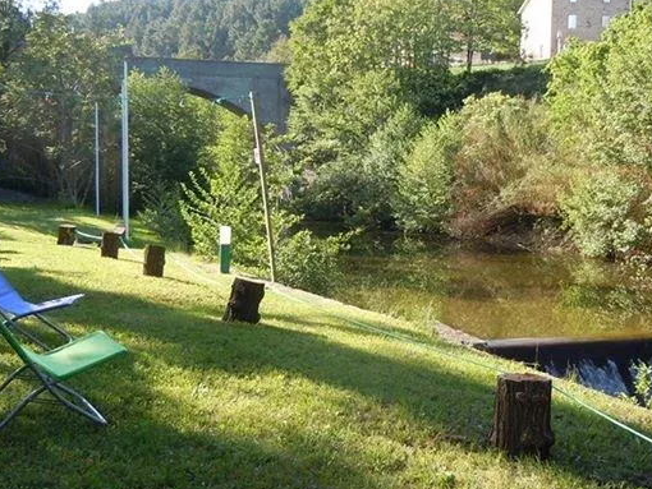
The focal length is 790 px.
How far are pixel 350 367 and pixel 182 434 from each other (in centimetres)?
214

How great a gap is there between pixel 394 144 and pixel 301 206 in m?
4.48

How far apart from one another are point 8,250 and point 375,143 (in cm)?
2156

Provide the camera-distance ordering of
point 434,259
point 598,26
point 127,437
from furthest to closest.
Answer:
point 598,26 → point 434,259 → point 127,437

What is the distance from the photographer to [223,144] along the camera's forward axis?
20815 millimetres

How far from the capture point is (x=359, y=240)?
28.2 m

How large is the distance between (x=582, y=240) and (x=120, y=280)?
57.2ft

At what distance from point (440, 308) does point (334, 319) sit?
7.55 metres

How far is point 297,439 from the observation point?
435cm

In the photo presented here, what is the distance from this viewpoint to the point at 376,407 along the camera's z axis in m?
5.05

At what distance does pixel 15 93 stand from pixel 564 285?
66.7ft

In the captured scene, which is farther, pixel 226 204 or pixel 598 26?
pixel 598 26

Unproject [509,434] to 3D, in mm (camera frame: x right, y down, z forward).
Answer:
(1012, 1051, 4384)

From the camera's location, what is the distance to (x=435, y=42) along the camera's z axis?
39.2 meters

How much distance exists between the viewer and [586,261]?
23404 mm

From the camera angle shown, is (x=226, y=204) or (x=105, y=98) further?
(x=105, y=98)

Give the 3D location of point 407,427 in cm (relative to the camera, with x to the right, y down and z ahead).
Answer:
(49, 109, 474)

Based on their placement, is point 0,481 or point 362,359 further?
point 362,359

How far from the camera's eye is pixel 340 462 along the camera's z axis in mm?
4078

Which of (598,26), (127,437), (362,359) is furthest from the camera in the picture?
(598,26)

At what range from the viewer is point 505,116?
28.4m

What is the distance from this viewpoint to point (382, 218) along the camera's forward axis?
104 feet

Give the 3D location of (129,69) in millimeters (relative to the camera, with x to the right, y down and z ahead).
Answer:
(-8581, -7659, 34227)
